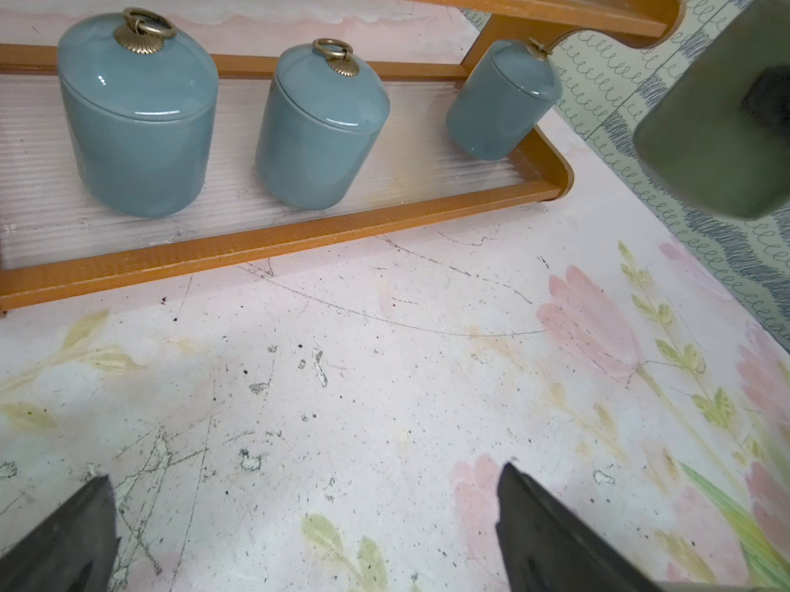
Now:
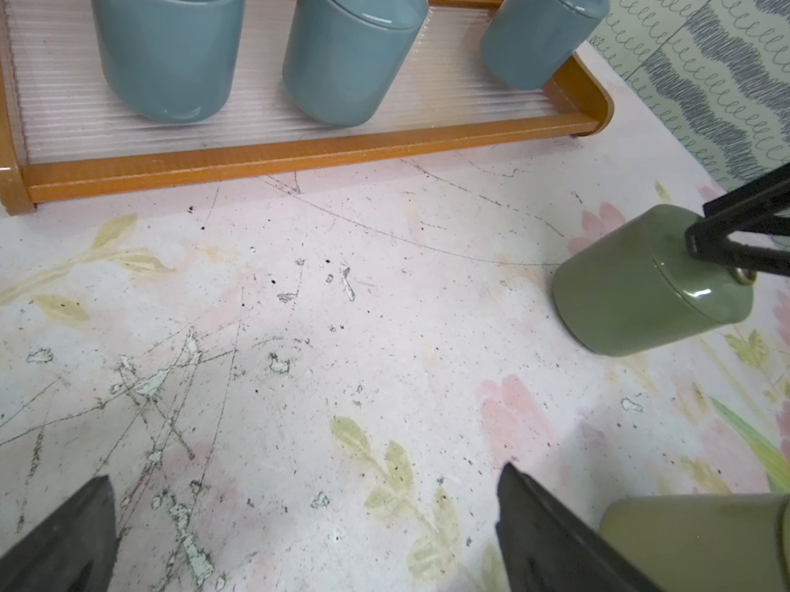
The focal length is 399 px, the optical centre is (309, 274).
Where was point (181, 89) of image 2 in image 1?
[154, 190]
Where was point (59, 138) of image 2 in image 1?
[33, 237]
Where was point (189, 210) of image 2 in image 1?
[161, 302]
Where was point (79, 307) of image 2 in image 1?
[47, 414]
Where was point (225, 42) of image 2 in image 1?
[196, 148]
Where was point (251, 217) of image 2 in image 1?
[224, 305]
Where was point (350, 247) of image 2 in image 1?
[323, 330]
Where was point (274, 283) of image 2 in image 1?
[246, 373]
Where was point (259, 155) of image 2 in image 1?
[232, 246]
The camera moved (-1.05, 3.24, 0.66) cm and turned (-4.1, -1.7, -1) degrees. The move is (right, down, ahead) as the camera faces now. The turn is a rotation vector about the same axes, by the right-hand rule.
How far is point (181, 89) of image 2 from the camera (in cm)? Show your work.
Match in image 1: (154, 190)
Lens distortion: small, but non-square pixels can throw off triangulation
Depth by eye ≈ 21.6 cm
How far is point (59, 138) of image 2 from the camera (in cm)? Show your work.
Match in image 1: (33, 237)
Lens distortion: small, but non-square pixels can throw off triangulation
Depth by eye ≈ 22.3 cm
